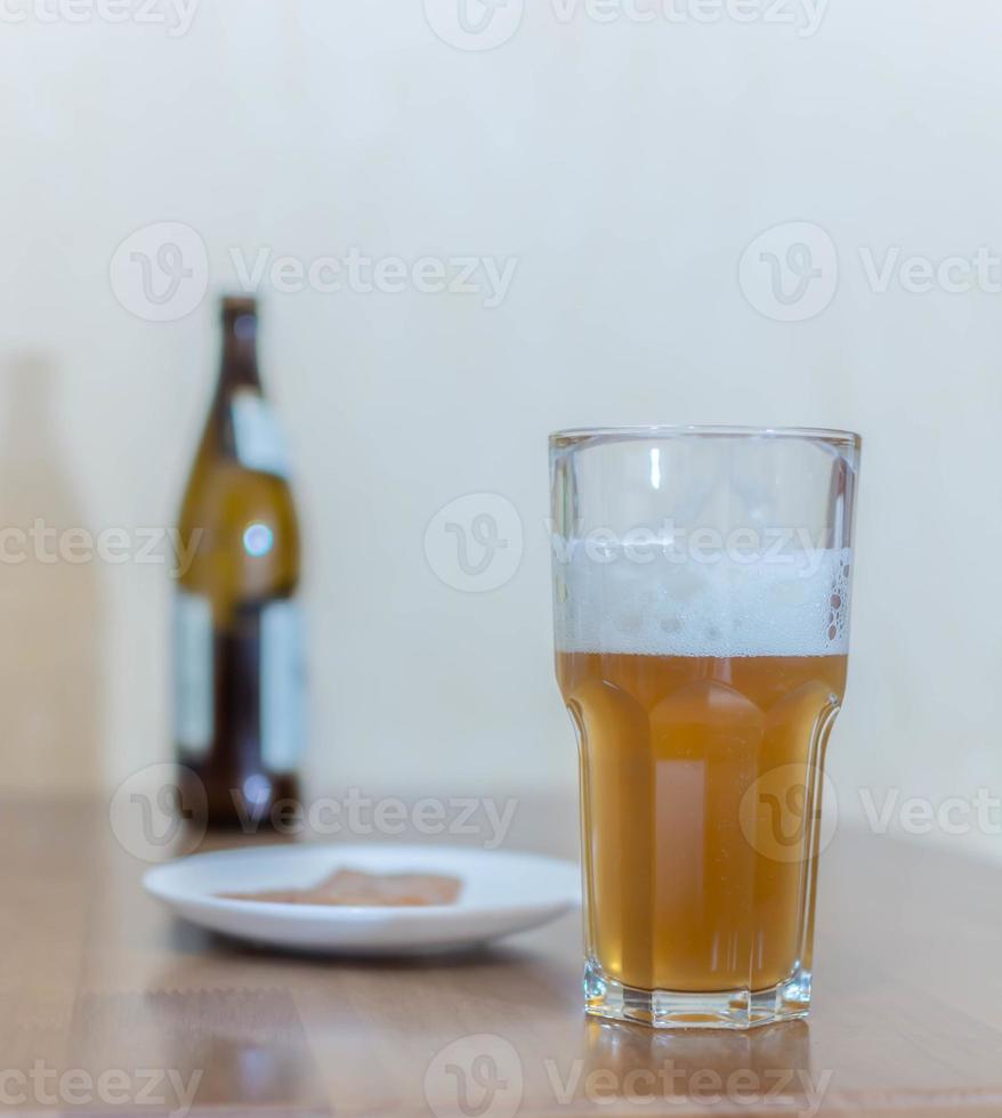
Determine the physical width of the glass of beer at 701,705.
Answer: 7.7 centimeters.
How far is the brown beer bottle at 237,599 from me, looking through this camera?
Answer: 119.2 centimeters.
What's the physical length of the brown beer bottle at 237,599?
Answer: 26.5 centimeters.
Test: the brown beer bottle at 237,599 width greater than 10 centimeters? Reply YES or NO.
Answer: NO.
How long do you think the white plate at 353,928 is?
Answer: 14.0 centimeters.
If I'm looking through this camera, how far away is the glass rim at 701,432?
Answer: 65.1 centimeters.
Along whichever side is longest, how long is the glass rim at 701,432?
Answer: 8.8 centimeters.
